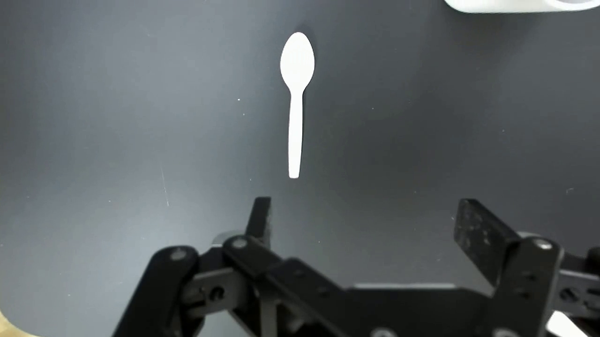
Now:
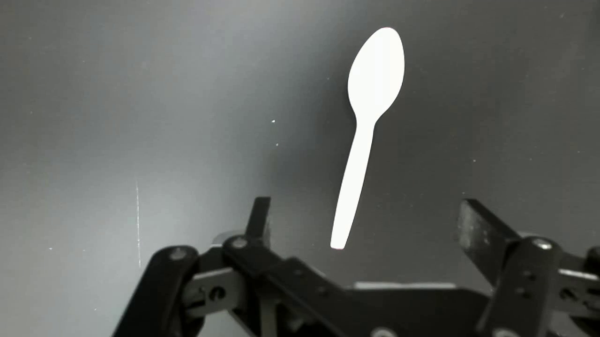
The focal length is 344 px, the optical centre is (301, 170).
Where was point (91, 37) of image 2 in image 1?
[115, 60]
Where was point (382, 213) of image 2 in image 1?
[318, 150]
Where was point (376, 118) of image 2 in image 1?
[303, 89]
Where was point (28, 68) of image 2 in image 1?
[79, 84]
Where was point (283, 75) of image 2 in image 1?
[239, 68]
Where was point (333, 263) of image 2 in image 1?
[292, 187]
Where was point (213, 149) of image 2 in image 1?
[202, 121]
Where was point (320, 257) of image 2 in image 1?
[283, 185]
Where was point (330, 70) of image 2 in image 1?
[268, 61]
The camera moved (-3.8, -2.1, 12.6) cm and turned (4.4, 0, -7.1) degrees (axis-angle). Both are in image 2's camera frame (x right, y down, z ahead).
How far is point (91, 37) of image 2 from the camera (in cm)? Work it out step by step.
Match in image 1: (115, 60)
Lens distortion: small
With the camera's turn undone = (115, 60) rotated by (-4.4, 0, 7.1) degrees = (132, 67)
Shift in x = 132 - 91 = 41 px
Pixels from centre = 132 - 301 = -169 px
Depth = (focal length * move right - pixels from centre * move ahead) / shift = (344 * (-3.8) - (-169) * 12.6) / 41 = (-1307.2 - (-2129.4)) / 41 = 822.2 / 41 = 20.1 cm
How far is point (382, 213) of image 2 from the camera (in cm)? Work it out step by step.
Match in image 1: (318, 150)
Lens distortion: small
With the camera's turn undone = (318, 150) rotated by (-4.4, 0, 7.1) degrees = (319, 179)
Shift in x = 319 - 382 = -63 px
Pixels from centre = 319 - 301 = 18 px
Depth = (focal length * move right - pixels from centre * move ahead) / shift = (344 * (-3.8) - 18 * 12.6) / (-63) = (-1307.2 - 226.8) / (-63) = -1534 / (-63) = 24.3 cm
